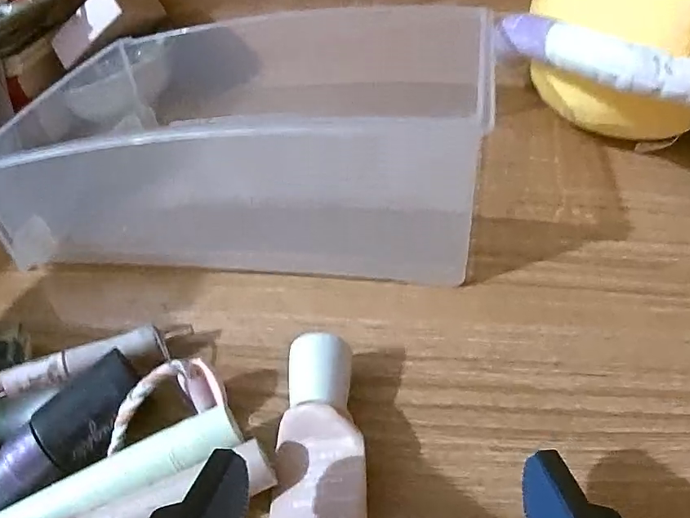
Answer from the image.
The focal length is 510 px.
<question>I need the width of the white cap seen at (x=320, y=357). I need it in m.</question>
<answer>0.020 meters</answer>
